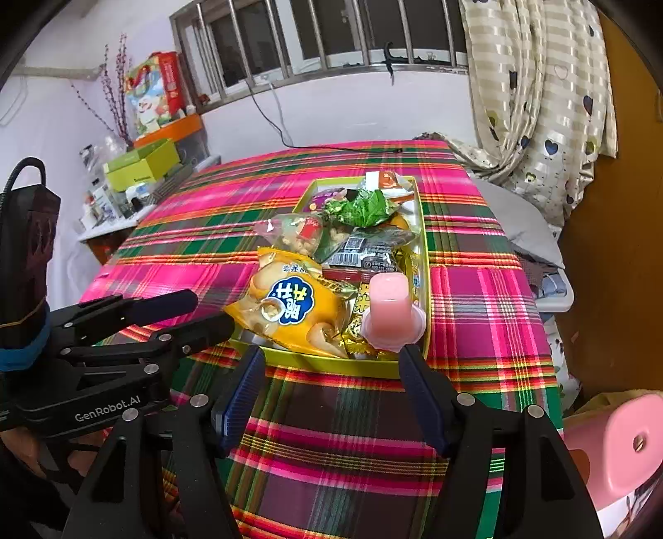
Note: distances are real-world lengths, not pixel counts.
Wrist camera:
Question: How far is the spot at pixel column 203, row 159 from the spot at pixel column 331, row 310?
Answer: It's about 102.9 centimetres.

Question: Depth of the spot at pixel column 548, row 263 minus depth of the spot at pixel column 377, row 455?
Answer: Something like 39.8 centimetres.

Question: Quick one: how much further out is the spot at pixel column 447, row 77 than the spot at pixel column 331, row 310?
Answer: That's about 35.8 centimetres.

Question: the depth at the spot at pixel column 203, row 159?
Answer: I'd say 88.1 centimetres.

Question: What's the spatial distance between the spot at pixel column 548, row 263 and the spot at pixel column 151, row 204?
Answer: Close to 121.5 centimetres.

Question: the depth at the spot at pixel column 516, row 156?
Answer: I'd estimate 55.3 centimetres.

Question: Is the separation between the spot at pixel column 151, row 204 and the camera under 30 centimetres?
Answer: No.

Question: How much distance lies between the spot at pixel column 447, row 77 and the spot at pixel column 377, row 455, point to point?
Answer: Straight line: 91.0 centimetres.

